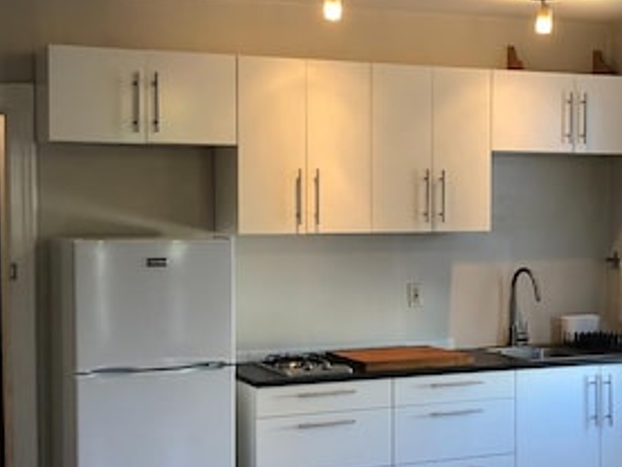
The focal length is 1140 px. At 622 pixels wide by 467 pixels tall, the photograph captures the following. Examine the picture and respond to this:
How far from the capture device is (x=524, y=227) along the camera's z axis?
5.56m

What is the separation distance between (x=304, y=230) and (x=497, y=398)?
1112 millimetres

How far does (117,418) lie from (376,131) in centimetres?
163

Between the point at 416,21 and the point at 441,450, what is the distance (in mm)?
1996

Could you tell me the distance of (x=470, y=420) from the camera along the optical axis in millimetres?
4843

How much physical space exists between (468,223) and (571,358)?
77 centimetres

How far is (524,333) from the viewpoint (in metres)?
5.49

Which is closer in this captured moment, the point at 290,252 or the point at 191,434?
the point at 191,434

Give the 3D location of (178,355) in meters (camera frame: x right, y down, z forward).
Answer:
(-0.49, 0.46, 4.37)

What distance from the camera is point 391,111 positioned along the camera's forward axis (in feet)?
16.3

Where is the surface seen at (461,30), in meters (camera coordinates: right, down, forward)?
(0.72, -0.97, 5.41)

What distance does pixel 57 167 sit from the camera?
485cm

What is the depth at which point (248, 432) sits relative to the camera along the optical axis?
461cm

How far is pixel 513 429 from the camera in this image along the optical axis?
4.91 m

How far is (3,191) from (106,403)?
1.17 metres

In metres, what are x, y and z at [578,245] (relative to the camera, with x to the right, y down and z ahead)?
(1.35, 0.06, 5.64)

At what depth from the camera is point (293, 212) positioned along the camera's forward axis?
482 centimetres

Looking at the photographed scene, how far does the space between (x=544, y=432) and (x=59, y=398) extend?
208 centimetres

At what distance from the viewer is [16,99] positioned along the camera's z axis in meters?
4.82

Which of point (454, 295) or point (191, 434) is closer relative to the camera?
point (191, 434)

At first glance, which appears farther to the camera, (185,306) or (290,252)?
(290,252)
